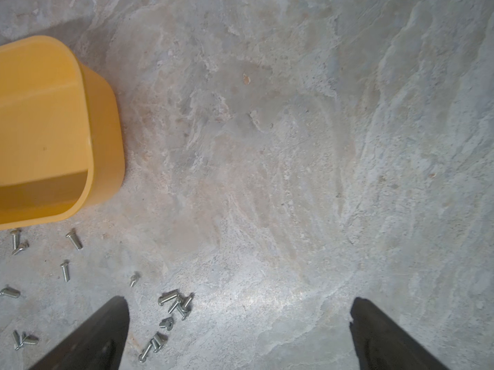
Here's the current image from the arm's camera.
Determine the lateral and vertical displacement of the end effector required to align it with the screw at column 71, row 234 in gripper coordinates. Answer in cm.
left 21.1 centimetres / down 10.2 centimetres
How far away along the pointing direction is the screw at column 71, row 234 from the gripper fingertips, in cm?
roughly 16.4 centimetres
